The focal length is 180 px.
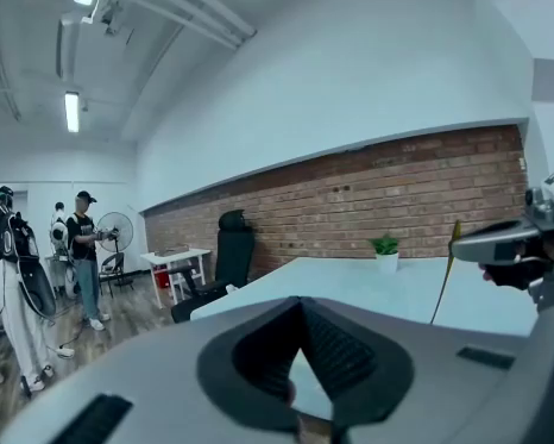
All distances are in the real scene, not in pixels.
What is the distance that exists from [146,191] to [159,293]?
1.82 meters

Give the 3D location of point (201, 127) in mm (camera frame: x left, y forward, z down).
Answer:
(820, 1713, -975)

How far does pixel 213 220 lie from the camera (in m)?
1.90

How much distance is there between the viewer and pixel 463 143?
586 millimetres

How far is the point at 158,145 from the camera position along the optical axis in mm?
2548

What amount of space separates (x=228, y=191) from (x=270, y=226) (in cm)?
60.1

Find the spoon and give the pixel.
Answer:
(448, 268)

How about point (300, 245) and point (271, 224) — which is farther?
point (271, 224)

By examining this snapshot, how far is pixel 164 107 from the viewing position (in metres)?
2.44

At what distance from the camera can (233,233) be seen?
147.0cm

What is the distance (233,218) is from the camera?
56.46 inches

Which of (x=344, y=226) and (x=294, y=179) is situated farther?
(x=294, y=179)

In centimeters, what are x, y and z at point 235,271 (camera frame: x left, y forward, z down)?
(31.4, 135.3, 38.0)

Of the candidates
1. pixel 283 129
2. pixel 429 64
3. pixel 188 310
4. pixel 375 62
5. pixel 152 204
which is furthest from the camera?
pixel 152 204

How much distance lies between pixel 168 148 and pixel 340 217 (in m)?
2.52

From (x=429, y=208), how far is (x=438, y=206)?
0.154 ft

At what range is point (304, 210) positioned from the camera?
1.22m

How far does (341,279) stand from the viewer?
777mm
